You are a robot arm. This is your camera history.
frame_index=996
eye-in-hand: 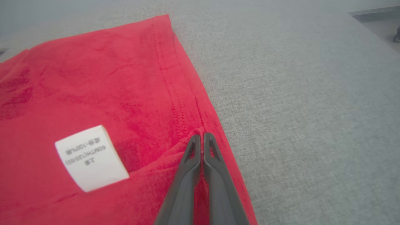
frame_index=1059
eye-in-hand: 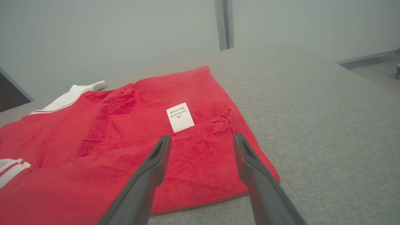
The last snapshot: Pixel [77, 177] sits 0.156 m from the camera.
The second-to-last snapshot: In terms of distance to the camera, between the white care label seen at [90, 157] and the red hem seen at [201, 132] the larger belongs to the red hem.
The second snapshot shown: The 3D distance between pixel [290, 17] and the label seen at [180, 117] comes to 0.711 m.
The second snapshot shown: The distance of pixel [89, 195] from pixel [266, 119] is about 0.203 m.
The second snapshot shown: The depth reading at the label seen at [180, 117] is 0.175 m.
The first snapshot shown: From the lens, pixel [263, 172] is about 0.095 m away.
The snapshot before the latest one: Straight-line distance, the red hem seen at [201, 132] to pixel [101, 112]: 0.076 m.
